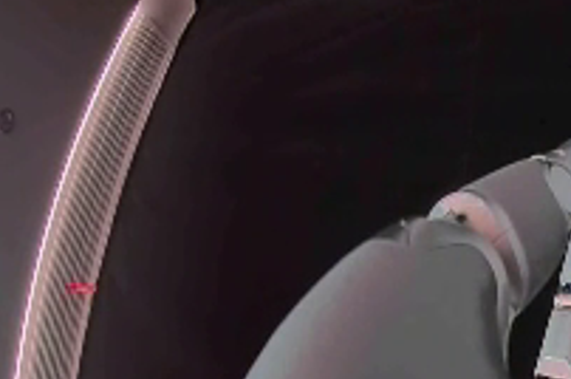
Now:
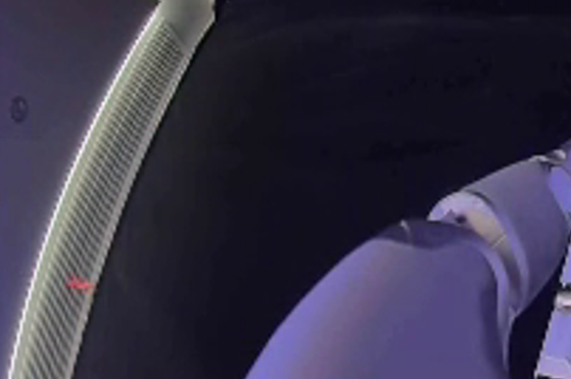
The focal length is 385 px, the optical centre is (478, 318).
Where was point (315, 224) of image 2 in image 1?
[310, 192]
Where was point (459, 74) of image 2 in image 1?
[445, 30]
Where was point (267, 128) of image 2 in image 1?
[256, 107]
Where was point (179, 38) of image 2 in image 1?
[162, 32]
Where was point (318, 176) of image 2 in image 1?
[310, 146]
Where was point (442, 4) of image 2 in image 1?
out of view
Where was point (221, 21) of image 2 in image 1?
[203, 10]
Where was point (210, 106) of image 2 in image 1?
[198, 94]
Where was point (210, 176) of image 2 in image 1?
[203, 162]
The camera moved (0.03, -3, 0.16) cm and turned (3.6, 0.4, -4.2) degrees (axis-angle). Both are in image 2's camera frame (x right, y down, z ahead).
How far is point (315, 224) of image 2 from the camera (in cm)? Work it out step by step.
Same point in image 1: (310, 192)
Lens distortion: too large to triangulate
Depth ≈ 70.1 cm
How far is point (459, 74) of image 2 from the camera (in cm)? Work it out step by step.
Same point in image 1: (445, 30)
Lens distortion: too large to triangulate
Depth ≈ 72.0 cm
